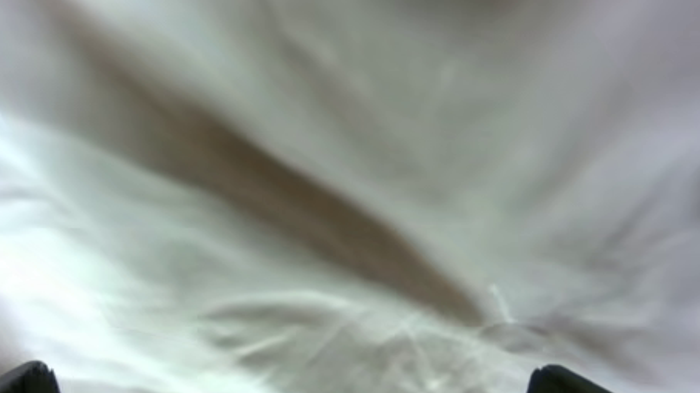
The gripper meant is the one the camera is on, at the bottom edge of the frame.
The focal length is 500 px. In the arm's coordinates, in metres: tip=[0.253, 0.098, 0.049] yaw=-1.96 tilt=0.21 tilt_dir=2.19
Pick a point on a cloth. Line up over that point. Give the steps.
Cloth: at (301, 178)
Where the gripper would land: (314, 220)
Error right in the picture ~ -0.004 m
Error up in the picture ~ 0.013 m
Picture right, in the arm's axes = (cos(yaw), sin(yaw)) = (cos(-1.96), sin(-1.96)) = (-0.379, -0.925)
Picture up, in the arm's axes = (-sin(yaw), cos(yaw)) = (0.925, -0.379)
Move = error right * picture right + error up * picture up = -0.004 * (-0.379, -0.925) + 0.013 * (0.925, -0.379) = (0.014, -0.001) m
Goal = tip + move = (0.253, 0.098) + (0.014, -0.001) = (0.267, 0.097) m
Distance to move = sqrt(0.014**2 + (-0.001)**2) = 0.014 m
Lined up to begin with (within 0.02 m)? 0.014 < 0.02, so yes
